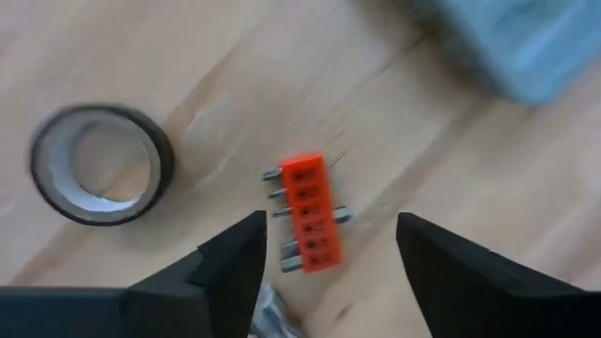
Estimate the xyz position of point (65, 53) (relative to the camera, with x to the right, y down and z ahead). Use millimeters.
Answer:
(-86, -42, 108)

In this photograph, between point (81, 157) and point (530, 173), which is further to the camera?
point (530, 173)

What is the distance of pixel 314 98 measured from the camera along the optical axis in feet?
0.42

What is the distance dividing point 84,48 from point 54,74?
15mm

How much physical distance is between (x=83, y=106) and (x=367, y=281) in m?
0.14

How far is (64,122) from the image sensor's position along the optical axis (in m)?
0.11

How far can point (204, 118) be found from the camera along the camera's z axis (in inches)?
4.78

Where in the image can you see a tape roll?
[100, 163]

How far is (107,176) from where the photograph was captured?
120 millimetres

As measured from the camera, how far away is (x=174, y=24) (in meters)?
0.11

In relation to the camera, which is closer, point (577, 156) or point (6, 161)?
point (6, 161)

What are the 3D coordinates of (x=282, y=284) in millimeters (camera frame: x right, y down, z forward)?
(-10, 53, 143)

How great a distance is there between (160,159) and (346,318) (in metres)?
0.12

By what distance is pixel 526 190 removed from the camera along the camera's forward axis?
157 mm

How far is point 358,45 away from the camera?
126mm

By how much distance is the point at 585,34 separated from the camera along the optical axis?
13.2cm

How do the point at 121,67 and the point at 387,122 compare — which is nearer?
the point at 121,67
